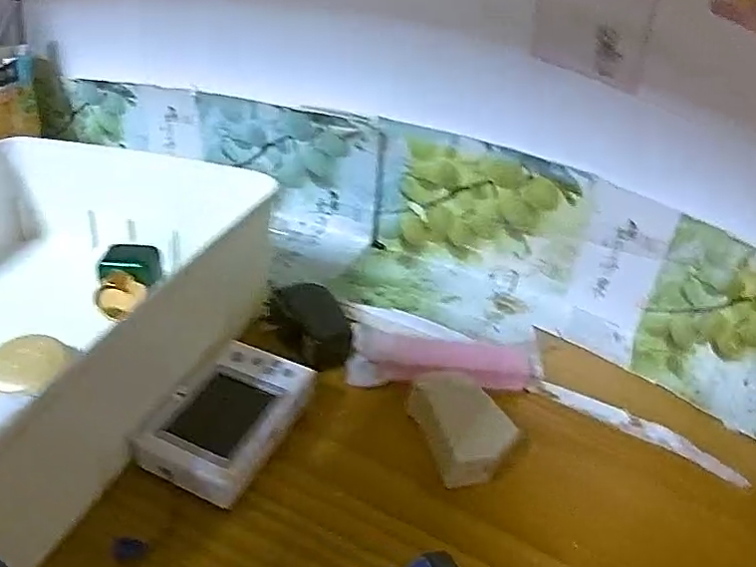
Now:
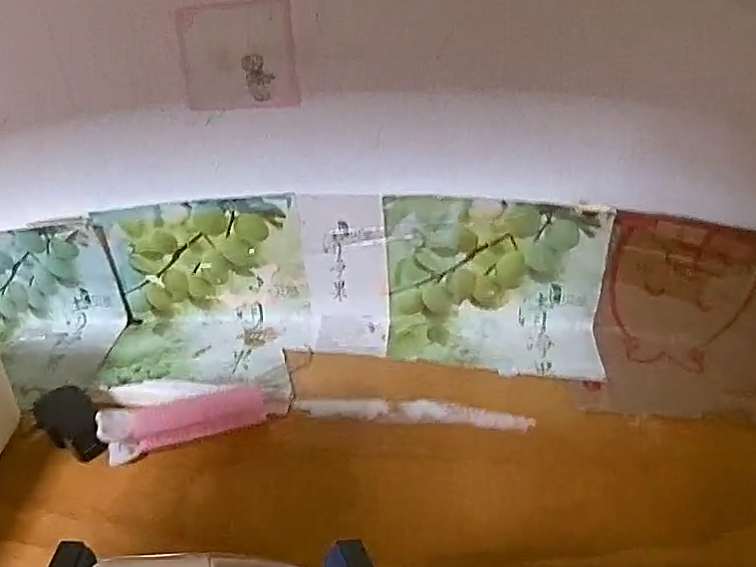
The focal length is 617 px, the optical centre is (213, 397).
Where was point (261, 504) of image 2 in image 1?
[508, 476]
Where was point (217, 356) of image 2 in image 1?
[466, 309]
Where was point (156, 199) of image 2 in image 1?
[458, 129]
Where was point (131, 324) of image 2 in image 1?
[374, 246]
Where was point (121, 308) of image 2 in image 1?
[368, 226]
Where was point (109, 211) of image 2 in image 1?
[401, 123]
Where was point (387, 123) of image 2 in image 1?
[710, 146]
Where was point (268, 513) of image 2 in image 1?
[514, 488]
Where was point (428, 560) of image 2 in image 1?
out of view
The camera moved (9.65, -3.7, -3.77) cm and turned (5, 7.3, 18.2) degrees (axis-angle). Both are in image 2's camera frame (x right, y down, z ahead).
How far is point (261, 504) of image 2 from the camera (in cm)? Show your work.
In image 1: (508, 476)
Lens distortion: too large to triangulate
Depth by eye ≈ 34.2 cm
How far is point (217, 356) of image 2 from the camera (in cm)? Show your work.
In image 1: (466, 309)
Lens distortion: too large to triangulate
Depth by eye ≈ 44.7 cm
